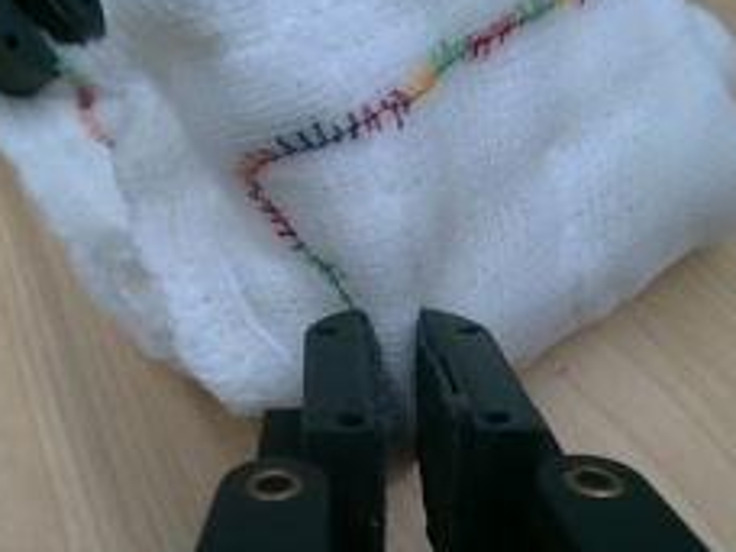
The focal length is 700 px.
Estimate depth: pixel x=401, y=540. Give it in cm. 11.8 centimeters
Along the optical axis, what's the offset from pixel x=711, y=140 to pixel x=660, y=343? Give it in cm. 2.8 centimeters
How far away does pixel x=230, y=117 sit from the point where this was shot? Give it in cm. 9.2 centimeters
Along the viewing direction, how far away is pixel x=279, y=366? Give it in cm. 10.4 centimeters
how far away is pixel x=398, y=547 from the camera in this shot
Give it in cm. 12.0 centimeters
Give the depth of pixel x=669, y=295 relative to the camera. Give it in cm. 17.4 centimeters
